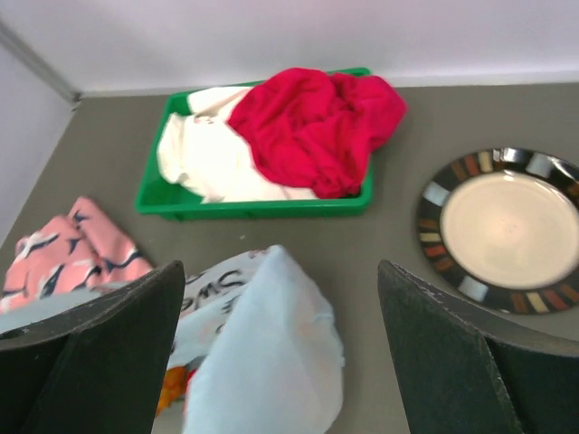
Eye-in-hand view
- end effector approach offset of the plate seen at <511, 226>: 200 mm
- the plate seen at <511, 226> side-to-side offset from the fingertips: 288 mm right
